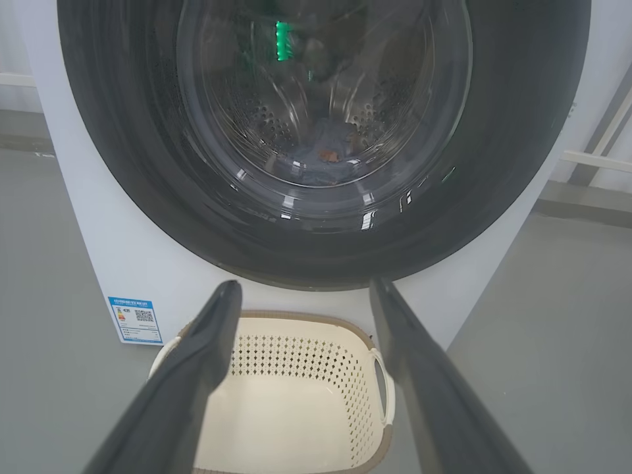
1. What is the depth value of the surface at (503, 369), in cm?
approx. 60.3 cm
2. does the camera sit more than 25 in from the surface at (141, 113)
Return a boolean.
false
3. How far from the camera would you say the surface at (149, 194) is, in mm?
approx. 341 mm
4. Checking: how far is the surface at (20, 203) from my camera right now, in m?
approx. 0.739 m
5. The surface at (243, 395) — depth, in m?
approx. 0.503 m
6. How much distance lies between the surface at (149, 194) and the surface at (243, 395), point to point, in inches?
approx. 13.5 in
